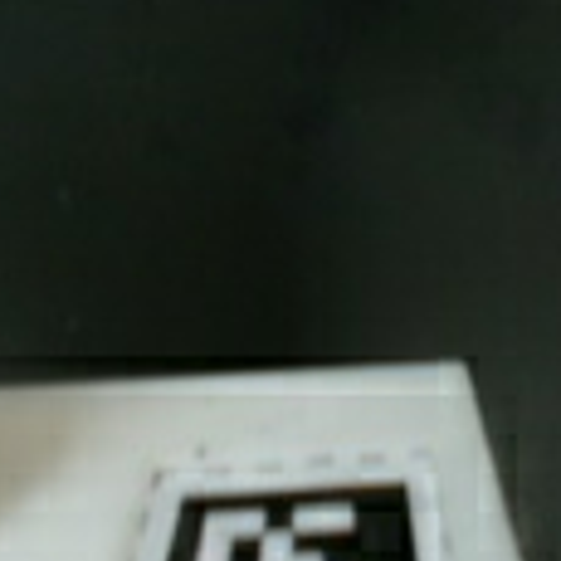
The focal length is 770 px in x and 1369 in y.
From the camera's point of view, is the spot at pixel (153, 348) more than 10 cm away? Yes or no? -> yes
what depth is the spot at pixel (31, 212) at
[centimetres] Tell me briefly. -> Its depth is about 13.2 cm.
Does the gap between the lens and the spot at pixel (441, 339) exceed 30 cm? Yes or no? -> no
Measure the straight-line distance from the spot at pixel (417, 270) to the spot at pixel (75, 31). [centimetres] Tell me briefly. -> Roughly 5.9 cm in a straight line.
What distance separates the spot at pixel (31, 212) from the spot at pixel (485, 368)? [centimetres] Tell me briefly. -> Somewhere around 7.8 cm.
